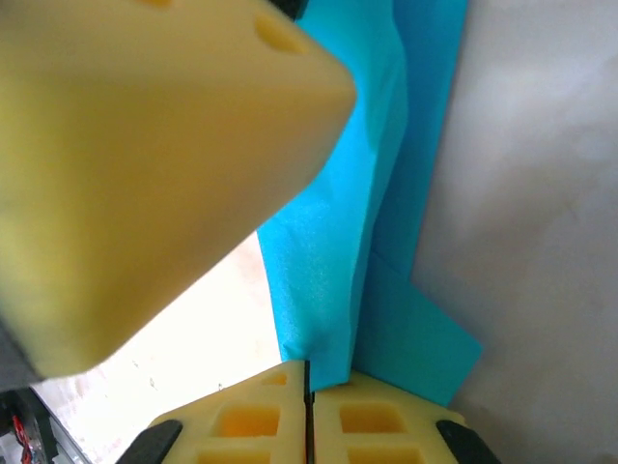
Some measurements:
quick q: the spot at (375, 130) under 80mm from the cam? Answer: Yes.
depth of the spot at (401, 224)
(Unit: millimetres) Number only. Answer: 70
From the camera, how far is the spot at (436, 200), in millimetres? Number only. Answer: 66
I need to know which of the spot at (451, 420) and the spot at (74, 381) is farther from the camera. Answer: spot at (74, 381)
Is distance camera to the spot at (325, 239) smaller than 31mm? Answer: No.
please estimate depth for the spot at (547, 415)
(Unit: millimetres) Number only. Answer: 62
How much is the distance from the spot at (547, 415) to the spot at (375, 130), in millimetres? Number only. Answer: 55
